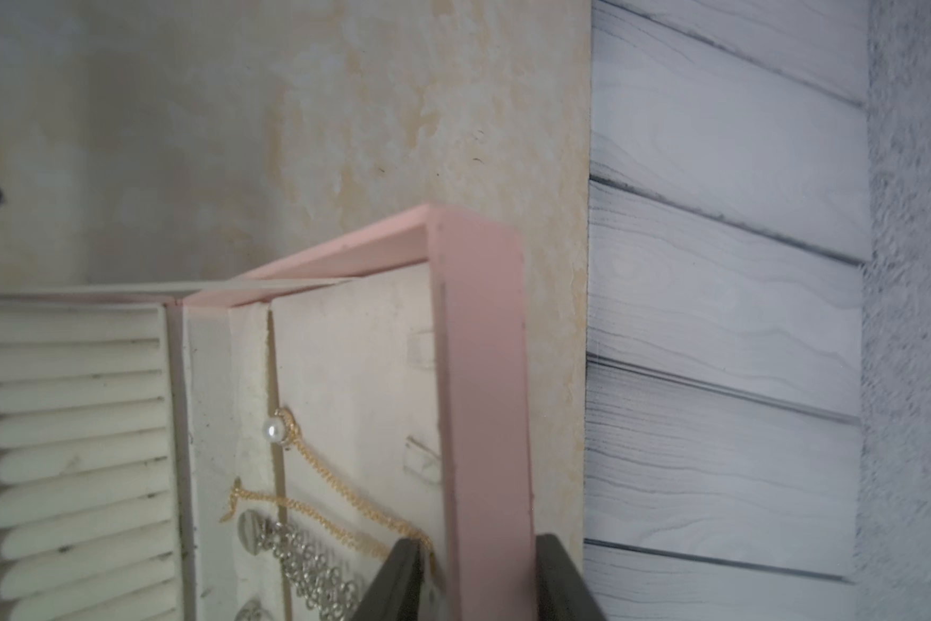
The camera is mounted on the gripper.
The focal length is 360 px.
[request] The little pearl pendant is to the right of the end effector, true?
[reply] No
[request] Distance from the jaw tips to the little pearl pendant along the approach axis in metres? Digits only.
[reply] 0.043
